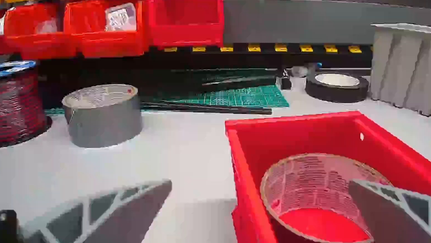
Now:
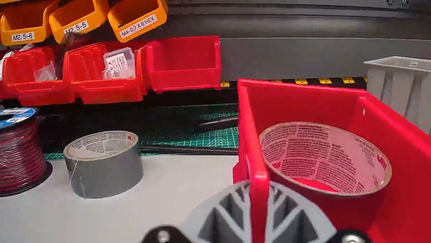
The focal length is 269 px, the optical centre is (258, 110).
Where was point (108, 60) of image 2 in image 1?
[110, 15]
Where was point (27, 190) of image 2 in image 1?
[25, 140]
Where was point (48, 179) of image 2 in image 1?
[46, 131]
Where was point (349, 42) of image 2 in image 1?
[357, 7]
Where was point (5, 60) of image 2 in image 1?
[7, 15]
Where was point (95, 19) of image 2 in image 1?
out of view
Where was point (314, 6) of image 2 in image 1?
out of view
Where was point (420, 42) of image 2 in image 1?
out of view
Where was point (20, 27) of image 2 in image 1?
out of view
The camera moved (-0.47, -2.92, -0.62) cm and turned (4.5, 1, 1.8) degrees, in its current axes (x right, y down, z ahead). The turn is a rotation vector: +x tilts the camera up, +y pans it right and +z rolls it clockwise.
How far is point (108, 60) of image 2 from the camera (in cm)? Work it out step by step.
Match in image 1: (110, 15)
Lens distortion: too large to triangulate
Depth by eye ≈ 41.1 cm
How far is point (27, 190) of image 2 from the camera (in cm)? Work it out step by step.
Match in image 1: (25, 140)
Lens distortion: too large to triangulate
Depth by eye ≈ 29.1 cm
